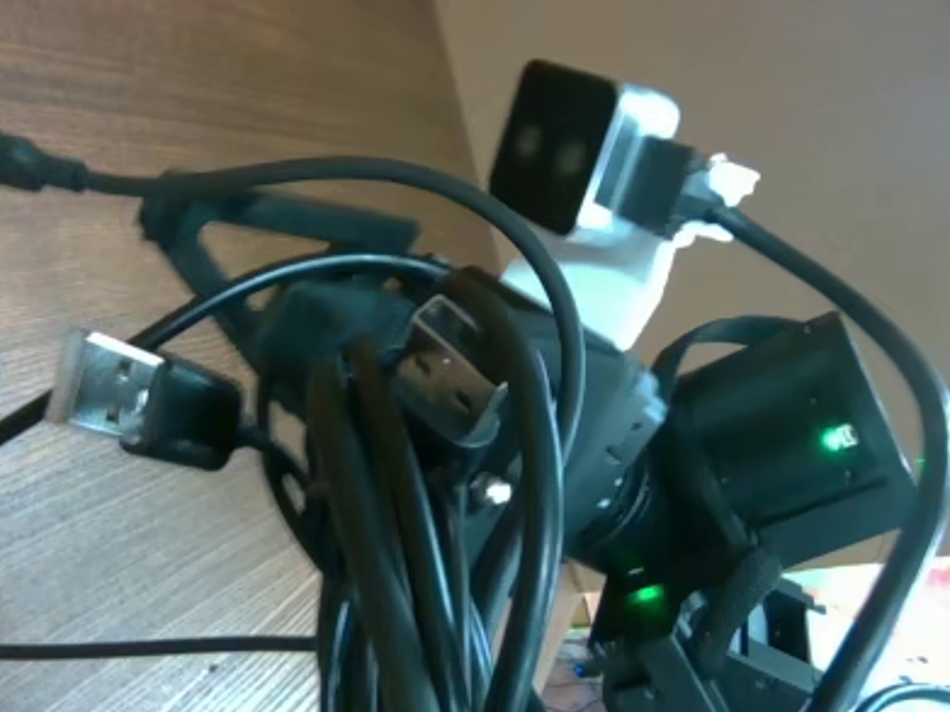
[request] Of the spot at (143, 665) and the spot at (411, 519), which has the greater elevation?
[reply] The spot at (411, 519).
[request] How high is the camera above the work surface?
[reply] 284 mm.
